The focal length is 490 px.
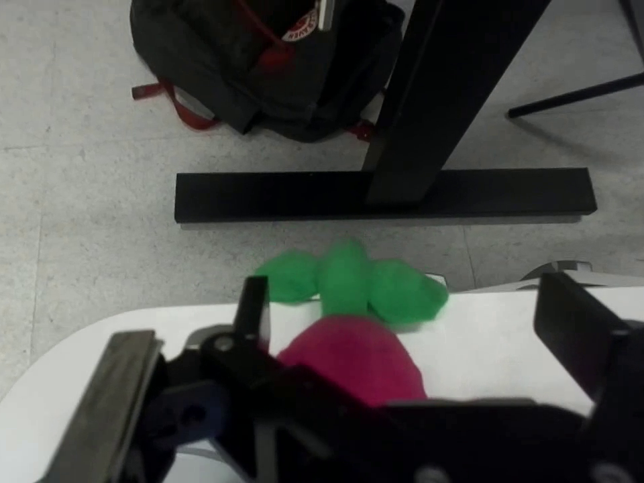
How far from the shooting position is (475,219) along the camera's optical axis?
0.771m

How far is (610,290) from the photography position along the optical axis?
251 mm

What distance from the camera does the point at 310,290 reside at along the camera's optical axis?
235mm

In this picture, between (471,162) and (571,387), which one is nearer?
(571,387)

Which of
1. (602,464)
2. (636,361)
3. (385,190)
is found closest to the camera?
(602,464)

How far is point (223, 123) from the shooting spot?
79.8cm

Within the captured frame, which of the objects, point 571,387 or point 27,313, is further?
point 27,313

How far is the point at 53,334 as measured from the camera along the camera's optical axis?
0.670 m

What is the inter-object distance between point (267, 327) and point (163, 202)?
65.0 centimetres

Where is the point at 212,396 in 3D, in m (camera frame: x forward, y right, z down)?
(0.113, -0.025, 0.036)

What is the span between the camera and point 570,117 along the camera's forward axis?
33.26 inches

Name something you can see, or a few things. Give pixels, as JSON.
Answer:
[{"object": "purple plushy", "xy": [350, 353]}]

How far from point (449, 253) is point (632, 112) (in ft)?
1.416

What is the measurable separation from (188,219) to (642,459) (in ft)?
2.263

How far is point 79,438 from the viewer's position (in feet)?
0.278

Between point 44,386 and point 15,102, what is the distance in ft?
2.428

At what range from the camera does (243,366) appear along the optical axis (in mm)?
106

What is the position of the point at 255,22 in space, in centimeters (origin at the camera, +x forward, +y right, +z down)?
(71.4, -9.7, -31.8)
